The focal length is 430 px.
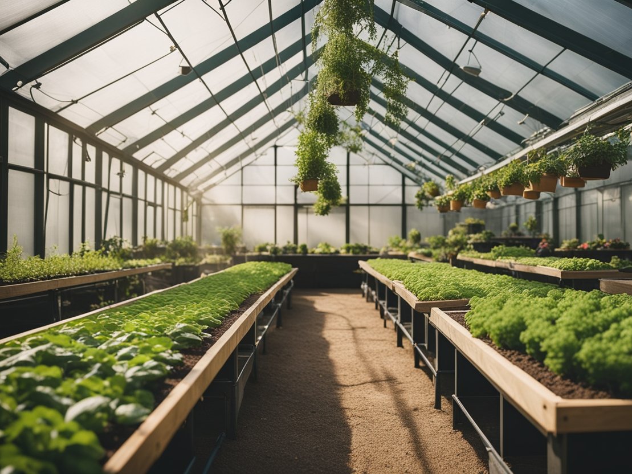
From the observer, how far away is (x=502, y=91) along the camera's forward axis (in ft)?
24.1

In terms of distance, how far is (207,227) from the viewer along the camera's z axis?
17083 mm

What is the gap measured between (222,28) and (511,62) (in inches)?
180

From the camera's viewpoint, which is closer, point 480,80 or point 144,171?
point 480,80

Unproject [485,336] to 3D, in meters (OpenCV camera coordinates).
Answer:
(0.94, 0.55, 2.36)

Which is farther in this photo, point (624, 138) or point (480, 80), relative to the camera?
point (480, 80)

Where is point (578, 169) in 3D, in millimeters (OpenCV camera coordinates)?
(2693, -692, 4350)

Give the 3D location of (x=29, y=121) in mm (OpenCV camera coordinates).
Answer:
(-4193, -1702, 6464)

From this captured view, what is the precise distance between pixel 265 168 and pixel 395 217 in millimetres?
5417

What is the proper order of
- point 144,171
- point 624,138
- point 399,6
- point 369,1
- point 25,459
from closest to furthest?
point 25,459
point 624,138
point 369,1
point 399,6
point 144,171

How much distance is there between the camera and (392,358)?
5054mm

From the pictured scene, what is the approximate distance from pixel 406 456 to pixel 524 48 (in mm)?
5718

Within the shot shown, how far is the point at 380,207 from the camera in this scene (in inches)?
664

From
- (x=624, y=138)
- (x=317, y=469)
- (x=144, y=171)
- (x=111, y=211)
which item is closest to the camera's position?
(x=317, y=469)

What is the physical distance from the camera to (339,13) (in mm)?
4206

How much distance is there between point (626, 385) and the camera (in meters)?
1.41

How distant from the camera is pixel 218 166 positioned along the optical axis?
15293 millimetres

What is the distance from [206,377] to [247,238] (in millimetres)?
15196

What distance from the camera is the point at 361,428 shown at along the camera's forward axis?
3.18 m

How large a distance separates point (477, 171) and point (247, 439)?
10.3m

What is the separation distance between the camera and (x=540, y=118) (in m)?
7.16

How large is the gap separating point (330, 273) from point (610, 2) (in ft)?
30.6

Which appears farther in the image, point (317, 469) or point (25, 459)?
point (317, 469)
